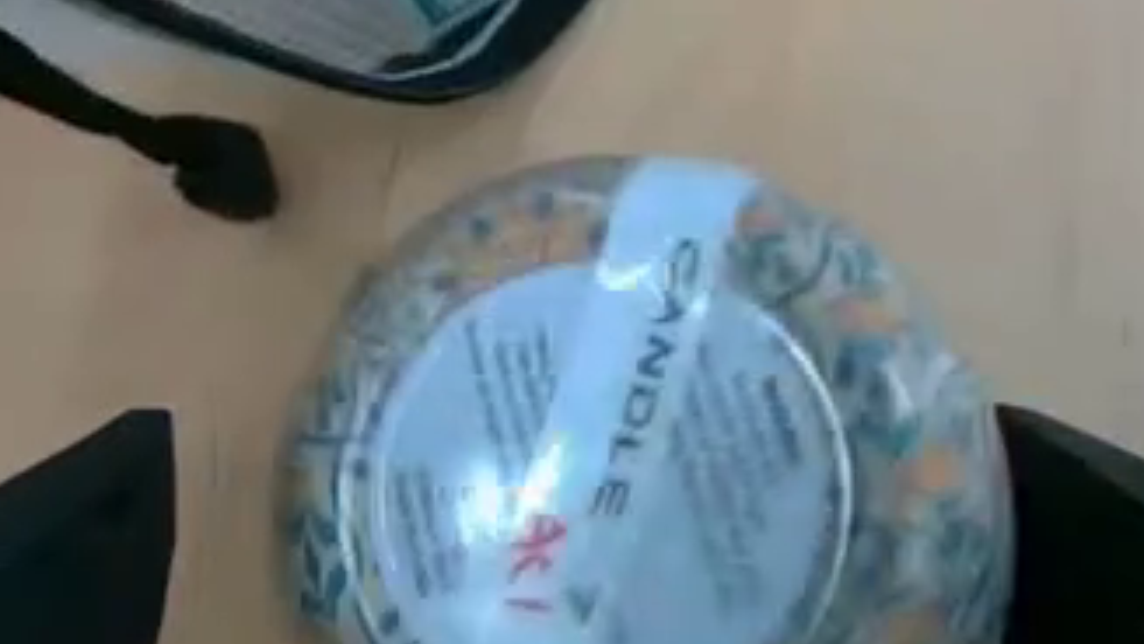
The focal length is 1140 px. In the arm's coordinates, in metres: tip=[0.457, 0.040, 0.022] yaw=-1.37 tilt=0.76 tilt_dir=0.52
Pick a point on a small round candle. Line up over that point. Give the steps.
Small round candle: pixel (645, 505)
Spot straight below the gripper: (601, 472)
Offset right in the picture ~ 0.007 m
Offset up in the picture ~ -0.006 m
Picture right, in the arm's axes = (cos(yaw), sin(yaw)) = (cos(-1.37), sin(-1.37)) = (0.199, -0.980)
Picture up, in the arm's axes = (-sin(yaw), cos(yaw)) = (0.980, 0.199)
Move = offset right * picture right + offset up * picture up = 0.007 * (0.199, -0.980) + (-0.006) * (0.980, 0.199) = (-0.004, -0.008) m
New position = tip + move = (0.457, 0.040) + (-0.004, -0.008) = (0.453, 0.032) m
Length of the move = sqrt((-0.004)**2 + (-0.008)**2) = 0.009 m
Lined up to begin with (within 0.02 m)? 0.009 < 0.02, so yes
